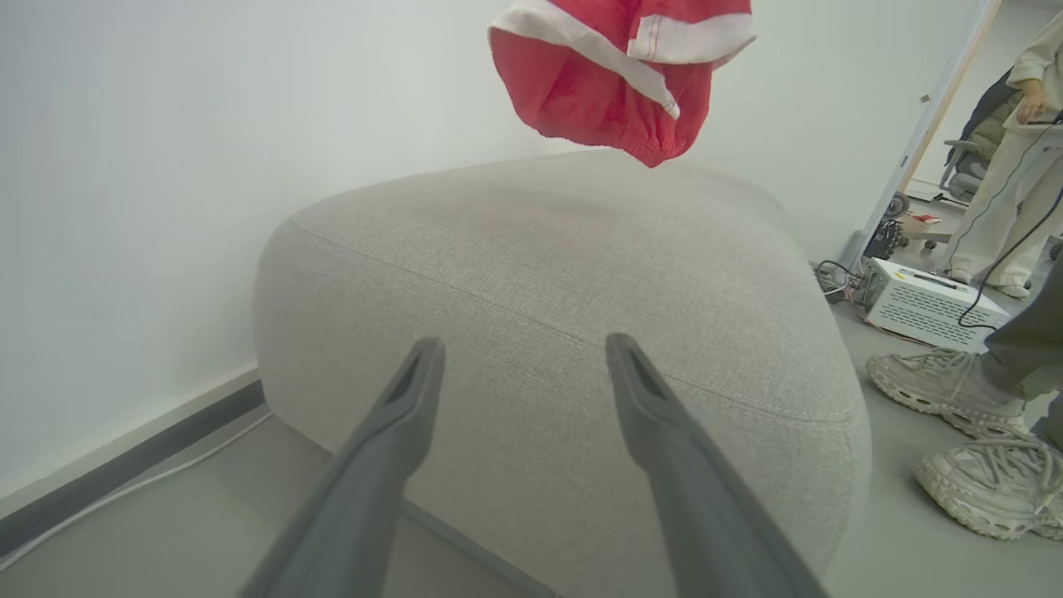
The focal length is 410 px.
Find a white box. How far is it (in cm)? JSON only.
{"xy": [931, 302], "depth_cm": 103.3}
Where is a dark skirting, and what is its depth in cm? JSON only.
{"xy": [124, 466], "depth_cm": 45.8}
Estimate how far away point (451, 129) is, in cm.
77.2
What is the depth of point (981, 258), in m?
1.583
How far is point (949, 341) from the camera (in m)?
1.039
